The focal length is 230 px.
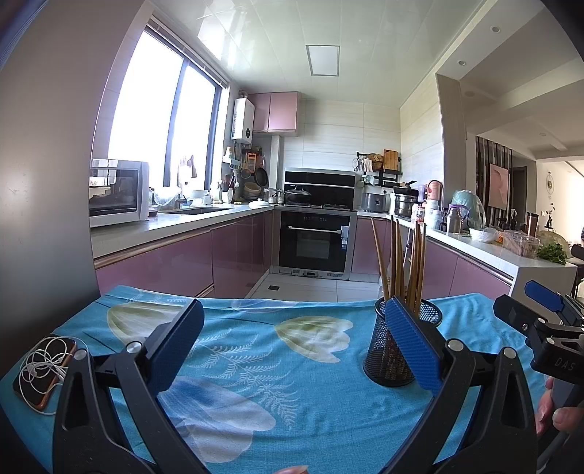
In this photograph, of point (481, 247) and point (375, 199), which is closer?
point (481, 247)

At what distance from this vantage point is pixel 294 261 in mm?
2609

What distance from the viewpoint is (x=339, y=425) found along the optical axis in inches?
6.66

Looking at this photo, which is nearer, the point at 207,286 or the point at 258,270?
the point at 207,286

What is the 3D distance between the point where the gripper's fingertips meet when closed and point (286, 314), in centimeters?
28.8

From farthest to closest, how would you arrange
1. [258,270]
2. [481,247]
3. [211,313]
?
[258,270] → [481,247] → [211,313]

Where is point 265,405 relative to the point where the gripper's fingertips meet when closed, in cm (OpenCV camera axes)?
(-3.2, 15.5, 6.5)

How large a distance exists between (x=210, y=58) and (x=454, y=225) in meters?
2.566

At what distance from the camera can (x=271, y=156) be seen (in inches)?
115.25

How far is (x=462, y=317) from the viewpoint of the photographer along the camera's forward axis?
0.364 metres

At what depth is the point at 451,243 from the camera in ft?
3.060

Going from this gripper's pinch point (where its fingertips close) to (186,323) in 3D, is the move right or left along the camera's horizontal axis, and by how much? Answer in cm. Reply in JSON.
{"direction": "left", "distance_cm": 4.9}

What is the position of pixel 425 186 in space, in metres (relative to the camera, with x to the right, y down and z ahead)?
(1.191, -0.442, 1.767)

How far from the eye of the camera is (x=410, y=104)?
2.152 meters

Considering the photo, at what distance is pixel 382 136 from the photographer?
8.901 ft

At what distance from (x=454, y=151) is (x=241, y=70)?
2.327 m

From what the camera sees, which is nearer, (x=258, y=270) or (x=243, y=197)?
(x=258, y=270)

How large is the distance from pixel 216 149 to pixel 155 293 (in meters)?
2.250

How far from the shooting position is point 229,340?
307 millimetres

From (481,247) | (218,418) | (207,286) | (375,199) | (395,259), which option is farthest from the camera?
(375,199)

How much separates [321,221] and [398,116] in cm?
193.9

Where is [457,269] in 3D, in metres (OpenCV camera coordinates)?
(0.790, 0.167, 0.866)

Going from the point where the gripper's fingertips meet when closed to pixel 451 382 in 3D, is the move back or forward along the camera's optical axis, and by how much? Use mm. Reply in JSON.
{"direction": "back", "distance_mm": 87}

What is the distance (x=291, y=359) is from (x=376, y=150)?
3.028 m

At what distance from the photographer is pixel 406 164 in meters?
2.526

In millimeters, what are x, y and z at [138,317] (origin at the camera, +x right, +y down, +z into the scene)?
(-279, 148, 311)

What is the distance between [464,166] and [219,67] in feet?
8.583
